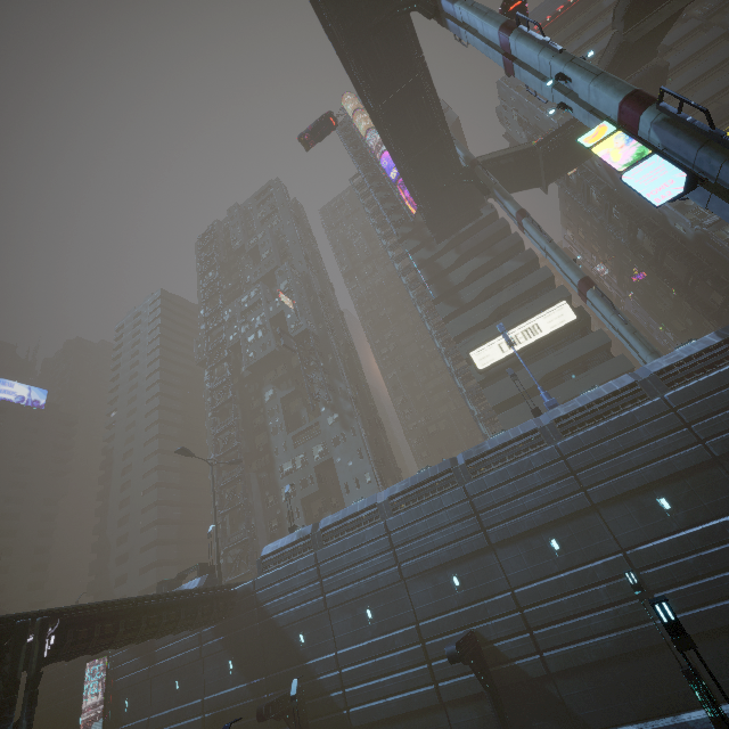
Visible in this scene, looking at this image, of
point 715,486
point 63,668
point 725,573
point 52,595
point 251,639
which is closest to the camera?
point 725,573

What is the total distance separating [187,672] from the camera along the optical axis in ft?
92.3

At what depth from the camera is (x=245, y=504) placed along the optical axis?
152 feet

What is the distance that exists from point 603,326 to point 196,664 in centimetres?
7608

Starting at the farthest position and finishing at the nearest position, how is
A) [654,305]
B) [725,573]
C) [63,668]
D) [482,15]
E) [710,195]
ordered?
[654,305] > [63,668] > [482,15] > [725,573] > [710,195]

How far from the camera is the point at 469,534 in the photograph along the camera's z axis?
2194 centimetres

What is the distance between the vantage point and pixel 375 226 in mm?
59500

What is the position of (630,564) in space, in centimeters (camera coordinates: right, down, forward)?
(1315, 988, 1802)

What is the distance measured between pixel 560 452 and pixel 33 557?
295 ft

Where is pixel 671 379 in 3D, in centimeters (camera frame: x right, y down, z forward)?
(1704, 85, 2023)

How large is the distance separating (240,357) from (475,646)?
50.5 meters

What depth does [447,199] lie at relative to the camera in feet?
134

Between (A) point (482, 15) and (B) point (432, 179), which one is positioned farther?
(B) point (432, 179)

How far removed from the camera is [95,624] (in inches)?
804

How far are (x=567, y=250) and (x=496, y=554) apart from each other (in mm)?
56327

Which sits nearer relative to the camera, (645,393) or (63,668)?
(645,393)

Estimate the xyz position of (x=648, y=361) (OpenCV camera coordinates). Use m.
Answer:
(18.29, -0.18, 23.45)

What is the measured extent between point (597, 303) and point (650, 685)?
21.4 m

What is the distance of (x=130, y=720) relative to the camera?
95.3ft

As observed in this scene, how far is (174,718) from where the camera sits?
2697 centimetres

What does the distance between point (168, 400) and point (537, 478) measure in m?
69.0

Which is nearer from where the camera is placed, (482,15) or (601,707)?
(601,707)

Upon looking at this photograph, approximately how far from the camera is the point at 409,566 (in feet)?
75.1
